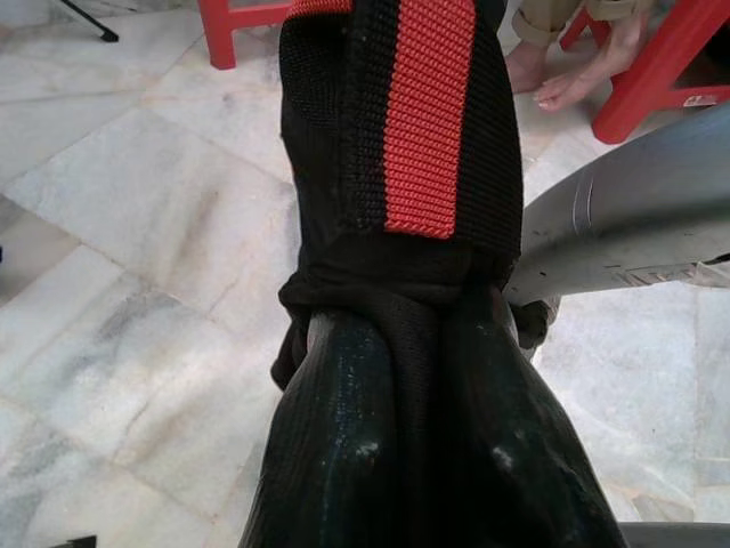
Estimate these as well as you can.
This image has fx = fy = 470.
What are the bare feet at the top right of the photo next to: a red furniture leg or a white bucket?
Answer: A red furniture leg.
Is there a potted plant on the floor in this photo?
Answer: No, there isn't.
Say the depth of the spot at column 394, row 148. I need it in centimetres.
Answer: 6.8 cm
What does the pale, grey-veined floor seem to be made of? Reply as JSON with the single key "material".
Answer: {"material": "marble"}
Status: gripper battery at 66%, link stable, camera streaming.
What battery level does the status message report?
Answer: The status message reports a battery level of 66%.
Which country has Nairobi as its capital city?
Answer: Nairobi is the capital city of Kenya.
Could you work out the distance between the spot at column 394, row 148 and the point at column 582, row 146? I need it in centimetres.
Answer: 114.3 cm
